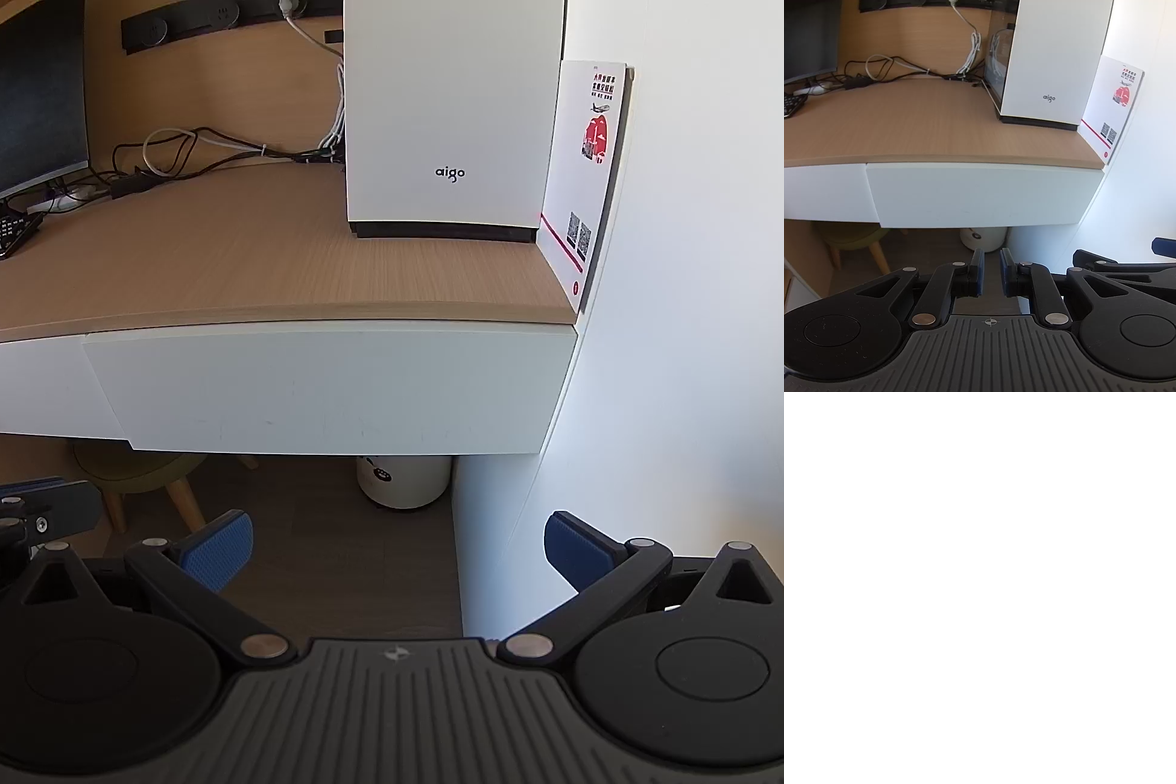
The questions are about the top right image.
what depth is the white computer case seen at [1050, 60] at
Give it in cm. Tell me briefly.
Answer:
The white computer case seen at [1050, 60] appears at a camera distance of 39.4 cm.
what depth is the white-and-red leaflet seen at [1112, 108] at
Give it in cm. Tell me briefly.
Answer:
The white-and-red leaflet seen at [1112, 108] appears at a camera distance of 37.5 cm.
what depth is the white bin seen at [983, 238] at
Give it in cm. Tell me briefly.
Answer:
The white bin seen at [983, 238] appears at a camera distance of 107.4 cm.
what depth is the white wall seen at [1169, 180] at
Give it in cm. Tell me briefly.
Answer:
The white wall seen at [1169, 180] appears at a camera distance of 25.7 cm.
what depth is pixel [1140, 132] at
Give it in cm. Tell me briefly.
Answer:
Pixel [1140, 132] appears at a camera distance of 31.4 cm.
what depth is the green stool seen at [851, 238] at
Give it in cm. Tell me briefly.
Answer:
The green stool seen at [851, 238] appears at a camera distance of 76.9 cm.
